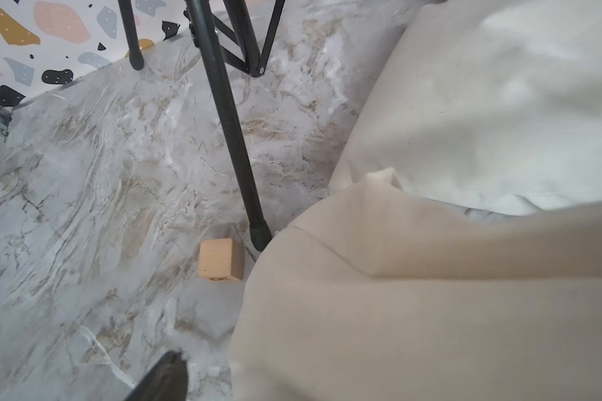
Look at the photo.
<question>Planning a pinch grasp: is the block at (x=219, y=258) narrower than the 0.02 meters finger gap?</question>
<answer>no</answer>
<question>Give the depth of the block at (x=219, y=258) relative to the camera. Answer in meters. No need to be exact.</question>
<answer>0.23 meters</answer>
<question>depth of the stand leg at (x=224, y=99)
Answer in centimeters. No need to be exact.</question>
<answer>17 centimeters</answer>
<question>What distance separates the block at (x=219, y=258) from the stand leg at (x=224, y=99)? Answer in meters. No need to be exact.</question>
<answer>0.12 meters</answer>
